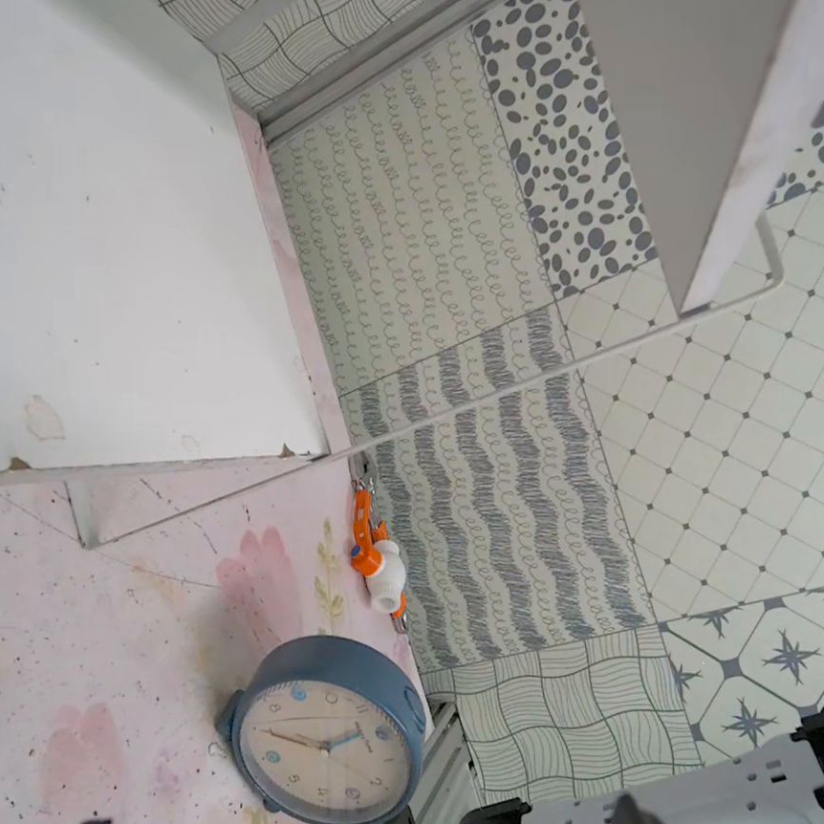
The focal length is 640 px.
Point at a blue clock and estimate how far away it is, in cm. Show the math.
Pixel: (326, 718)
Edges: (255, 672), (409, 799)
Apparent size = sqrt((409 - 255)^2 + (799 - 672)^2) = 200 px
Real size: about 12.4 cm
Distance from the camera = focal length * real size / apparent size = 640 * 12.4 / 200 = 39.7 cm
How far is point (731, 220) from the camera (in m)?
0.140
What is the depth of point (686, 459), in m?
0.687
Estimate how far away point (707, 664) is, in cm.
69.6
